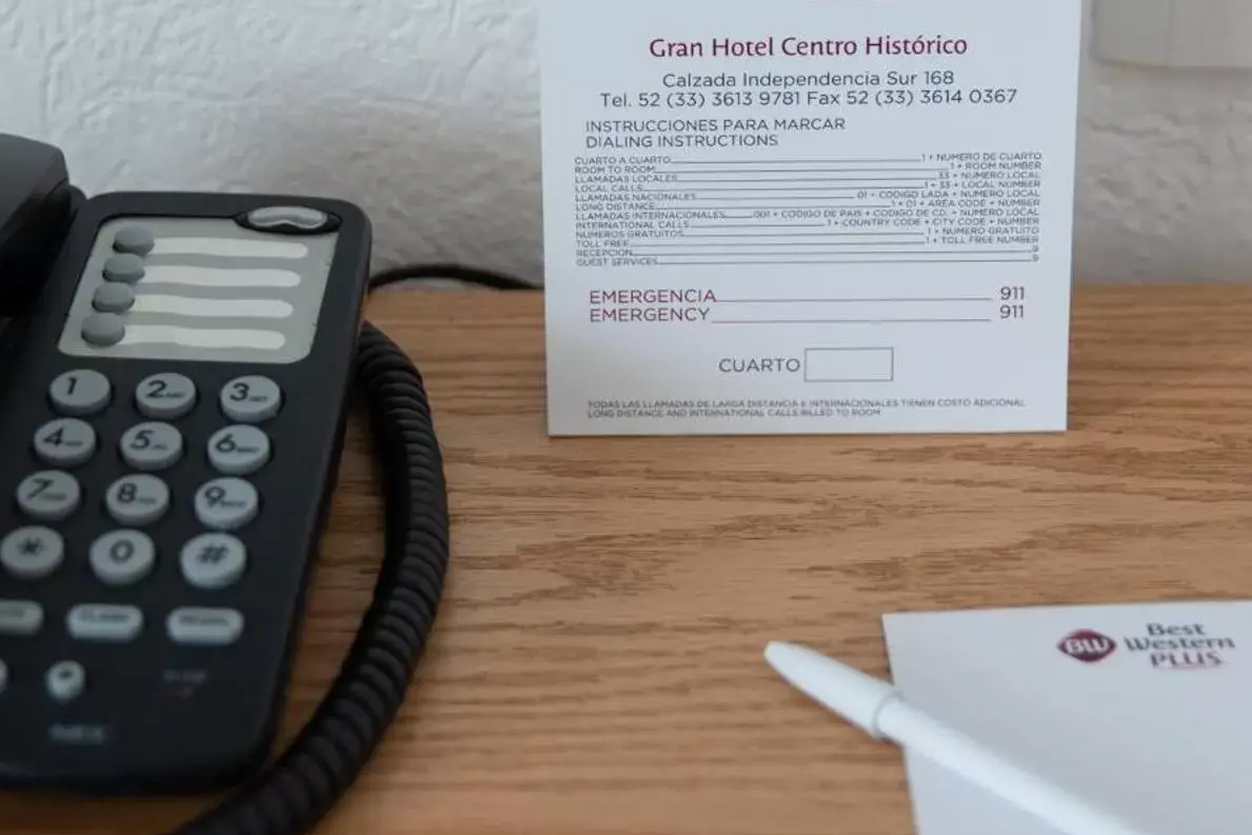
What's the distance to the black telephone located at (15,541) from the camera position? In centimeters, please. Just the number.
65.8

